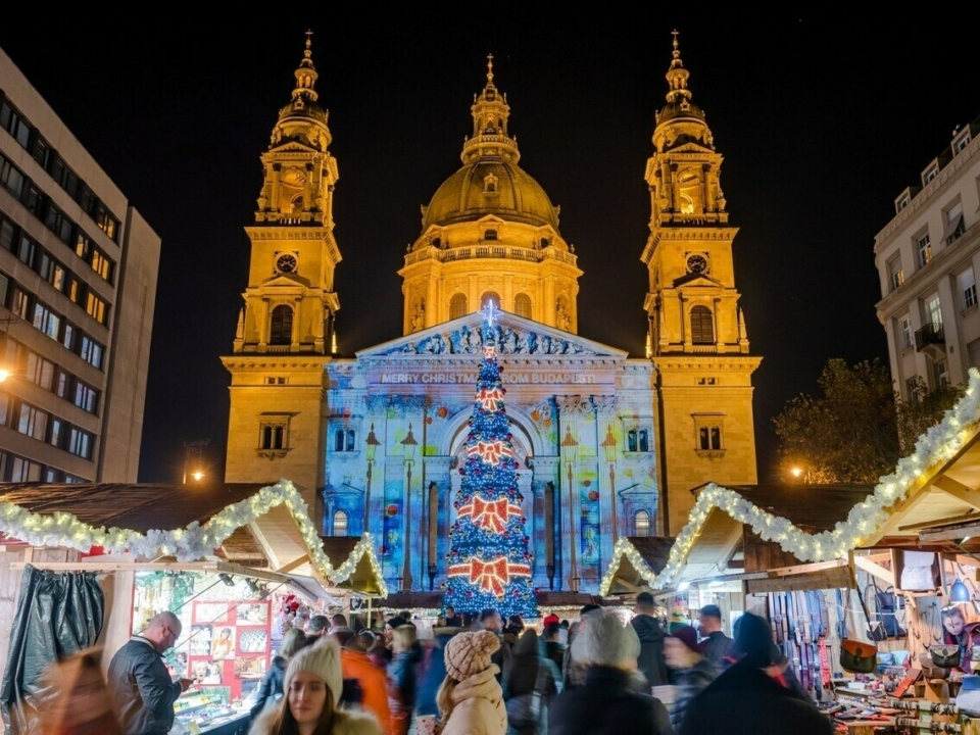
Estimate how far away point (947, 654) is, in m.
9.789
